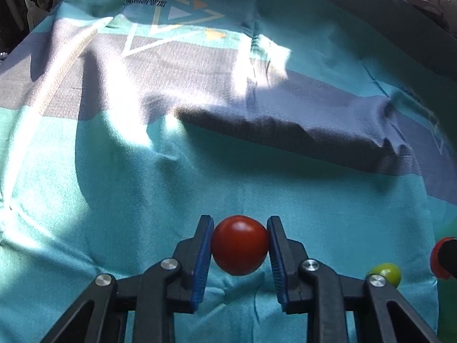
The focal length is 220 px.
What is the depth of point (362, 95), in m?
0.309
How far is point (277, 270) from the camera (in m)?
0.083
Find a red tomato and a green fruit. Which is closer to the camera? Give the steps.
Red tomato: pixel (239, 239), depth ≈ 10.2 cm
Green fruit: pixel (390, 271), depth ≈ 15.3 cm
Comparison: 10.2 < 15.3
Answer: red tomato
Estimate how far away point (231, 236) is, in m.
0.104
